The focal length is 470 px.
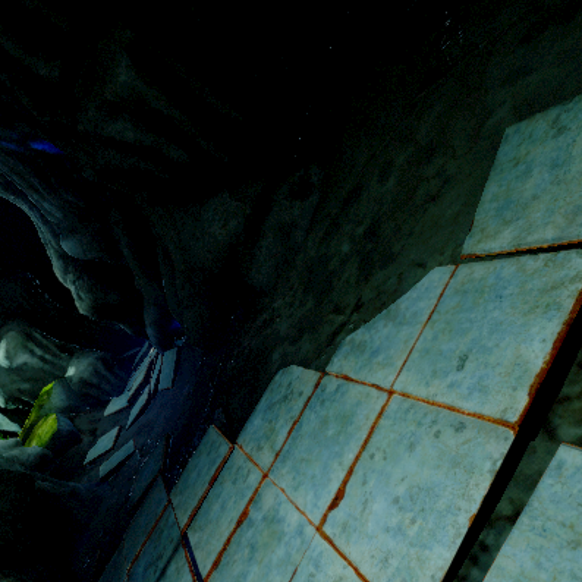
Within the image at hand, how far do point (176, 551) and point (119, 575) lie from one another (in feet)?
4.54

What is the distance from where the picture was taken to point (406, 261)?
3.11 metres

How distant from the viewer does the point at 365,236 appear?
3753 mm

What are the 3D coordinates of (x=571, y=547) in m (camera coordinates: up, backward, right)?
(-0.76, -1.38, 0.82)

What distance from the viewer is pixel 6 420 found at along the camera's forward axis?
12100mm

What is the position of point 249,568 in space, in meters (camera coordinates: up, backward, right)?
(-1.62, -2.58, -0.24)

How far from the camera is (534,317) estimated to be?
6.49ft

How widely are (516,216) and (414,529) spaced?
1.55 meters

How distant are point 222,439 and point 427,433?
228 cm

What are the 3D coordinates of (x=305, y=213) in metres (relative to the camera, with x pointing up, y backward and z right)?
(0.75, -4.77, 0.13)

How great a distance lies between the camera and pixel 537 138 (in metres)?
2.53

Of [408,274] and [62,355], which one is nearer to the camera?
[408,274]

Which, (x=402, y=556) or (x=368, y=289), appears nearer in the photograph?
(x=402, y=556)

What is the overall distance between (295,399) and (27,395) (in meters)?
11.2

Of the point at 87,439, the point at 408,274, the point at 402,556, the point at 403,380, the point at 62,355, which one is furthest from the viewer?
the point at 62,355

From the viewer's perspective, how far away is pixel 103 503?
6933 mm

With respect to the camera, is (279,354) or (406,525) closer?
(406,525)

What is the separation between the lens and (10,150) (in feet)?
23.6

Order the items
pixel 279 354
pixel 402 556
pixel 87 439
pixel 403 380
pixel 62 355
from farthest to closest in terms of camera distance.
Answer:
1. pixel 62 355
2. pixel 87 439
3. pixel 279 354
4. pixel 403 380
5. pixel 402 556

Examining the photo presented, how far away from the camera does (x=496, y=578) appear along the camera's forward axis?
1.46m

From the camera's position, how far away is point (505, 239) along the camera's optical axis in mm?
2408

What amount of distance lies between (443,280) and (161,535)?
3.27 meters

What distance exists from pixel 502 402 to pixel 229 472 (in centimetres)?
232
